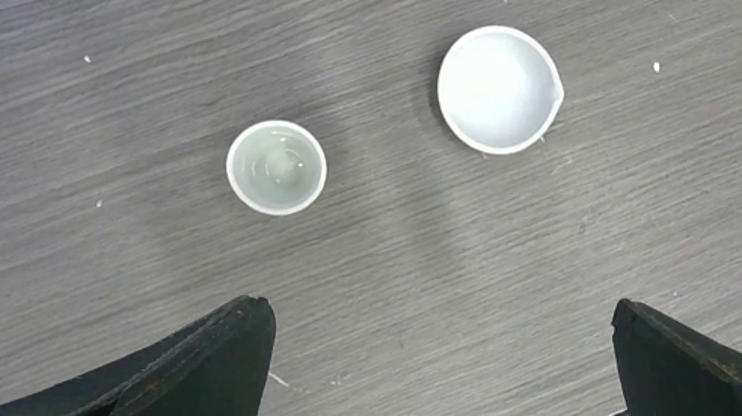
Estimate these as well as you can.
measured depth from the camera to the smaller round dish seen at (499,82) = 31.8 centimeters
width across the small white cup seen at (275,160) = 4.6 centimeters
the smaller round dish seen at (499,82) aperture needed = 6.4 centimeters
